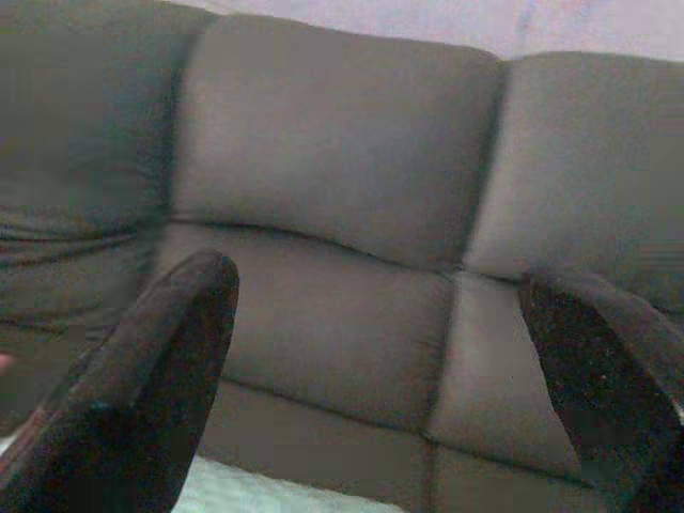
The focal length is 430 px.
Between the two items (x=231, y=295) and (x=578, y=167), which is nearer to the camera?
(x=231, y=295)

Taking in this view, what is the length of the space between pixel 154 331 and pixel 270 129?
620 millimetres

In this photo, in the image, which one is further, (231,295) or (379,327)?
(379,327)

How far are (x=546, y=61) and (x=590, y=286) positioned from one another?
0.656 metres

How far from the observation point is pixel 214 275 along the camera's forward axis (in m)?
0.085

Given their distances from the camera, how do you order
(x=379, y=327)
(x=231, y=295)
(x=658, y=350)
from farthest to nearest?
1. (x=379, y=327)
2. (x=231, y=295)
3. (x=658, y=350)

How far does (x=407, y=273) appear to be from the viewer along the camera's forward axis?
2.236 feet

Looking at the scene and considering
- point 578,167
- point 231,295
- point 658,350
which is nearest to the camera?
point 658,350

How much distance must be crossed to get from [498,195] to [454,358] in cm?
25.3

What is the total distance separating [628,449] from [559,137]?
607 mm

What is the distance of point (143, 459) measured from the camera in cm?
6.0

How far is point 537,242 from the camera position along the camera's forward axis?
61.2cm

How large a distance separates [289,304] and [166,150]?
34.3 cm

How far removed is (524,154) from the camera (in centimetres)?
60.2

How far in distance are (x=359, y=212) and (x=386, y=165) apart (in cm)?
8.1

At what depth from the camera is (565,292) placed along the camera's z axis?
82 mm

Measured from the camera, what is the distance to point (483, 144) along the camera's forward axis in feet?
2.043

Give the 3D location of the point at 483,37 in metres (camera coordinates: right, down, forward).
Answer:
(0.264, -0.401, 0.802)

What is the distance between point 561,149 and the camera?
584 millimetres

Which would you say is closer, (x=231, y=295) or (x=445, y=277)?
(x=231, y=295)

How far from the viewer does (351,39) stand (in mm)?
653

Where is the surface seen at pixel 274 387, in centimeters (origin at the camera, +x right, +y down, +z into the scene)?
(-10.7, 21.2, 67.1)

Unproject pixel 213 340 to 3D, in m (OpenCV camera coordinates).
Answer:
(-0.025, 0.017, 0.082)
